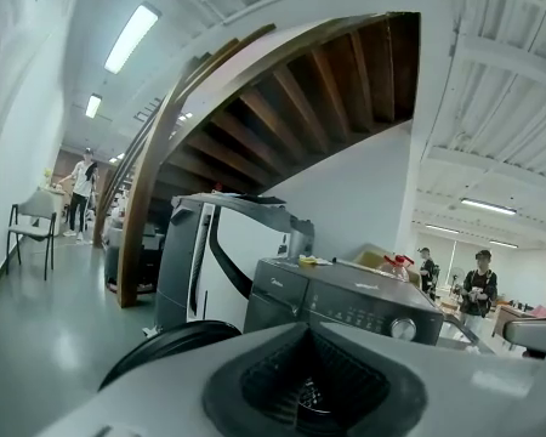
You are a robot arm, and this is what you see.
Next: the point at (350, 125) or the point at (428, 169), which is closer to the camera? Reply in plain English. Comparing the point at (350, 125) and the point at (428, 169), the smaller distance from the camera belongs to the point at (350, 125).
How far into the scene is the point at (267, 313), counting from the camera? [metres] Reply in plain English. Relative to the camera, the point at (267, 313) sits at a depth of 0.54 m.
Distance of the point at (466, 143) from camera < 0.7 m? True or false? false
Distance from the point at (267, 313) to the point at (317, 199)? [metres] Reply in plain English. The vector from the point at (317, 199) to the point at (267, 313) has a length of 1.54 m.
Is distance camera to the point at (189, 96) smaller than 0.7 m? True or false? false
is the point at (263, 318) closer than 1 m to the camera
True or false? true
